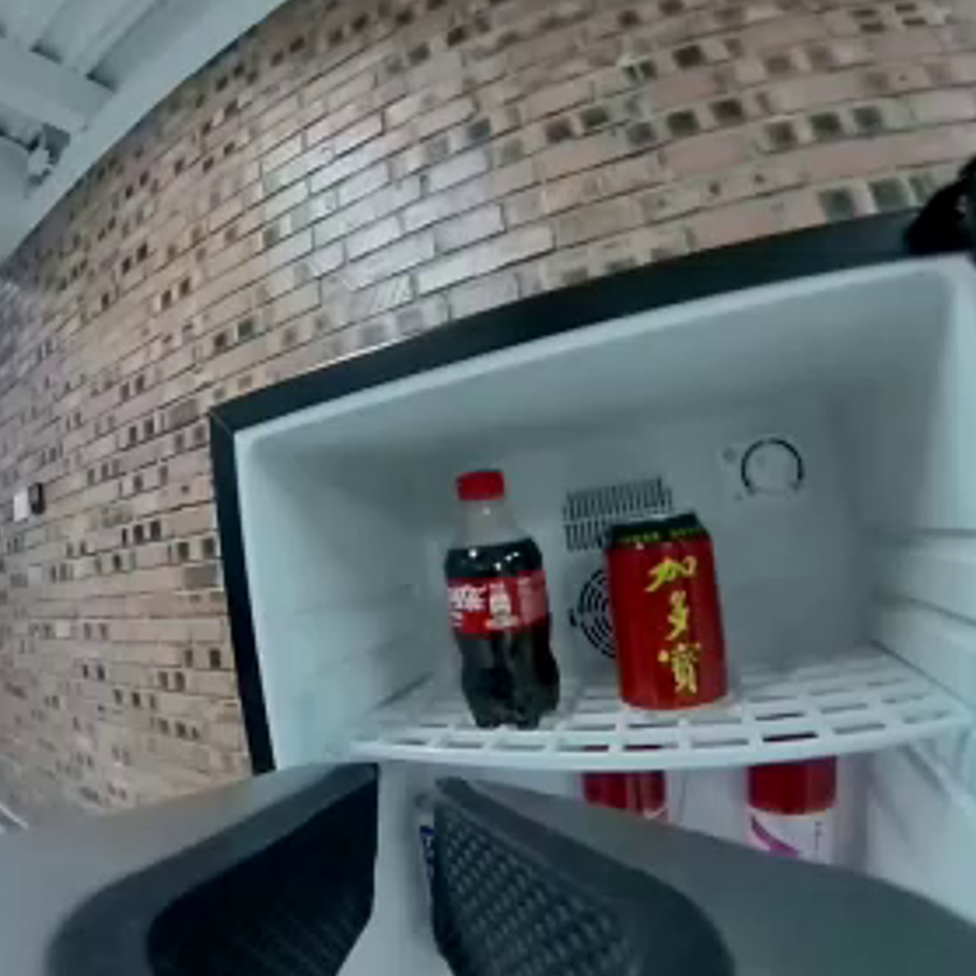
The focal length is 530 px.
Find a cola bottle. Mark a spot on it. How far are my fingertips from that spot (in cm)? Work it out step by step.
Where the fingertips would meet: pixel (400, 764), depth ≈ 10.7 cm
Cola bottle: pixel (498, 599), depth ≈ 30.1 cm
Ahead = object depth − fingertip depth = 30.1 − 10.7 = 19.4 cm
Right of the fingertips ≈ 4.5 cm
Down from the fingertips ≈ -0.5 cm
Straight-line distance = √(ahead² + right² + down²) = √(19.4² + 4.5² + (-0.5)²) = 19.9 cm
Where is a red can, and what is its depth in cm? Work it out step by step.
Location: (662, 613)
Opposite edges: (614, 619), (718, 608)
Size in the image = √((718 − 614)² + (619 − 608)²) = 105 px
Actual size ≈ 5.9 cm
Distance from the camera = focal length × actual size ÷ size in the image = 530 × 5.9 ÷ 105 = 29.8 cm
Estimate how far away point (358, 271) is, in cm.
88.4
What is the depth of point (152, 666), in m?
1.20
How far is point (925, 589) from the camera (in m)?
0.22
